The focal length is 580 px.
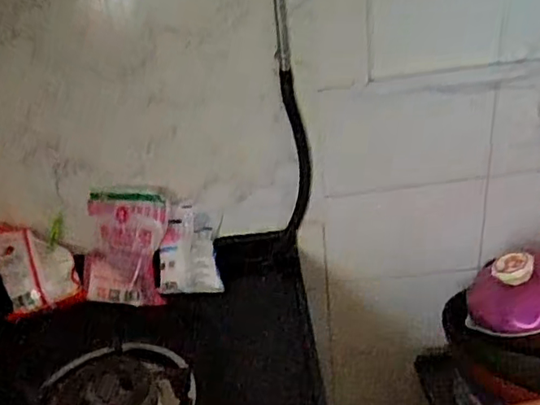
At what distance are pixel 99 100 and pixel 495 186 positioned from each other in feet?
2.569

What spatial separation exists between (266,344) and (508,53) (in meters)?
0.695

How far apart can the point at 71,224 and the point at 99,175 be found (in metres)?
0.111

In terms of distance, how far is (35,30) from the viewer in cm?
105.0

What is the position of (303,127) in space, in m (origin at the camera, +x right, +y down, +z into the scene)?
(0.066, -0.148, 1.132)

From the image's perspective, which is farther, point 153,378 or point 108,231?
point 108,231

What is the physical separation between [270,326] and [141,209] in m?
0.349

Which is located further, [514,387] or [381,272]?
[381,272]

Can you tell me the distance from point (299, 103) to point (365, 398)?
0.648m

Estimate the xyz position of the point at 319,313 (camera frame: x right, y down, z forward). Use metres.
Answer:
(0.102, 0.230, 1.196)

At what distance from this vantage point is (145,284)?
1.035 meters

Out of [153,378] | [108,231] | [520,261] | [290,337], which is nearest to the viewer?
[153,378]

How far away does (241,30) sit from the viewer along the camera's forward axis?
3.051 feet

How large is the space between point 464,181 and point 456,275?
22.7 cm

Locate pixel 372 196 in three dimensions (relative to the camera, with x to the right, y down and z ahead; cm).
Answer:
(19.6, -1.2, 110.9)

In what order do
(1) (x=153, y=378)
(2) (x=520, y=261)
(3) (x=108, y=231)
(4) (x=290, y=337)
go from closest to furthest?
(1) (x=153, y=378) < (2) (x=520, y=261) < (3) (x=108, y=231) < (4) (x=290, y=337)

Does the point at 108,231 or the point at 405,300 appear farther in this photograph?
the point at 405,300

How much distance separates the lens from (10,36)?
3.482 ft

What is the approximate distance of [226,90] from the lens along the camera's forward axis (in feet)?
3.474

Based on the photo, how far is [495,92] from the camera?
976 mm

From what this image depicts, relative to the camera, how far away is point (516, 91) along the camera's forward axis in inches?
38.16

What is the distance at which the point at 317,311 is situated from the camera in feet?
3.912

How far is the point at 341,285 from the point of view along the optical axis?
1.190 meters
